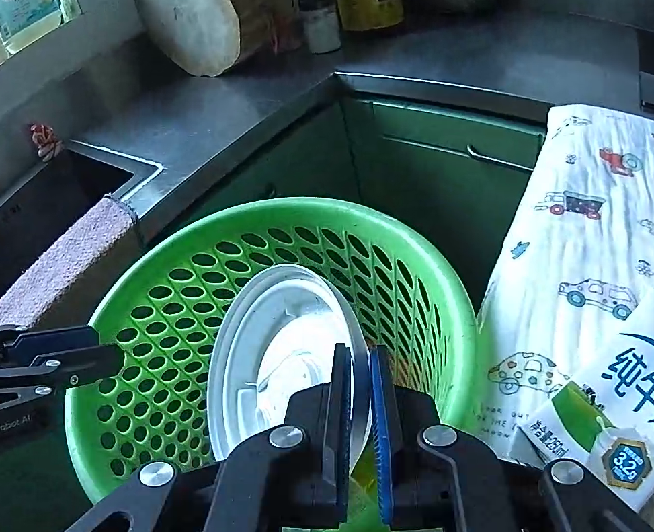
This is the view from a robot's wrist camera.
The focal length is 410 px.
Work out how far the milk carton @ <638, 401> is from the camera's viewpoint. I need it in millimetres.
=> roughly 128 mm
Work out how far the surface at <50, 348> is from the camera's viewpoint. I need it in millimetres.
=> roughly 190 mm
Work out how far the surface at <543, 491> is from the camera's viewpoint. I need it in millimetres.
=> roughly 61 mm
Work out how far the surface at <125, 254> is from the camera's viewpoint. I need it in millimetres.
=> roughly 404 mm
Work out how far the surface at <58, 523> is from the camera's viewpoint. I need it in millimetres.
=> roughly 389 mm
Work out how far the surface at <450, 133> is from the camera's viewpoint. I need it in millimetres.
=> roughly 534 mm
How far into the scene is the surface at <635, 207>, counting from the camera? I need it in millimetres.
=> roughly 250 mm
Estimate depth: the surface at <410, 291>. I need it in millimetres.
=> roughly 284 mm
